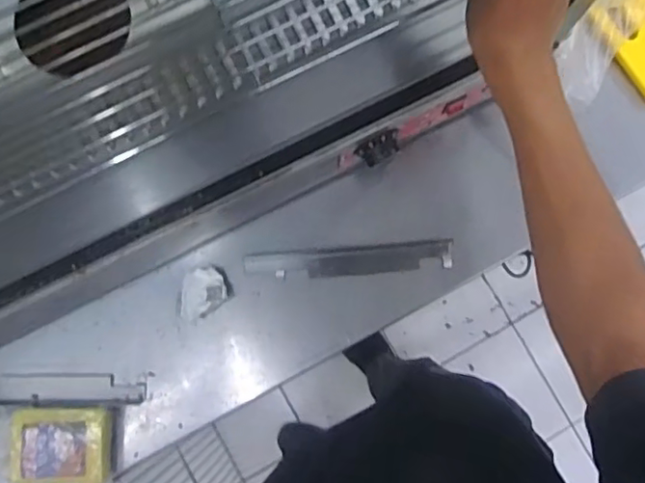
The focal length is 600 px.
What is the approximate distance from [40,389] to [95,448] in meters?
0.107

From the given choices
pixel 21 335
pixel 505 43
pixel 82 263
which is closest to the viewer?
pixel 505 43

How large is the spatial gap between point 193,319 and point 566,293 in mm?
421

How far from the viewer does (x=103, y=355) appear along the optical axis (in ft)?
2.309

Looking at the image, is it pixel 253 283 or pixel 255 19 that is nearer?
pixel 255 19

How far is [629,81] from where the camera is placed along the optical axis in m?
0.709

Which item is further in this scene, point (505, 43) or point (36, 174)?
point (36, 174)

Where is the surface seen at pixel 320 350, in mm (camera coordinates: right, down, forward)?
(-2, 131, 713)

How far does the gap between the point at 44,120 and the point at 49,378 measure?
30.6cm

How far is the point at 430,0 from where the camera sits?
23.39 inches

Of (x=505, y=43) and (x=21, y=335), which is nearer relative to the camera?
(x=505, y=43)

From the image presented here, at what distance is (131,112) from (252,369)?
317 millimetres

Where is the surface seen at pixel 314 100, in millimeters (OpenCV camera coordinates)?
(-7, -143, 615)

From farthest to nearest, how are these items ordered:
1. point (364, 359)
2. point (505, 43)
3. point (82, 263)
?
point (364, 359), point (82, 263), point (505, 43)

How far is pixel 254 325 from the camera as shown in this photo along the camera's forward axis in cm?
71.0

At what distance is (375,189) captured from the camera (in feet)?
2.503

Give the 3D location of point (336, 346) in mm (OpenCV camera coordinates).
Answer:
(18, 127, 712)

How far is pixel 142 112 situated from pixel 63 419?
0.351 metres

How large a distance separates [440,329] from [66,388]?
1.011 m

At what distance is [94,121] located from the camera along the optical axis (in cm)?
59.0

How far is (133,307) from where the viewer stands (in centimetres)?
69.6

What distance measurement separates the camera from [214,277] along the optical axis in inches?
27.28

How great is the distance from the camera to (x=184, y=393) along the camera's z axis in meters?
0.698
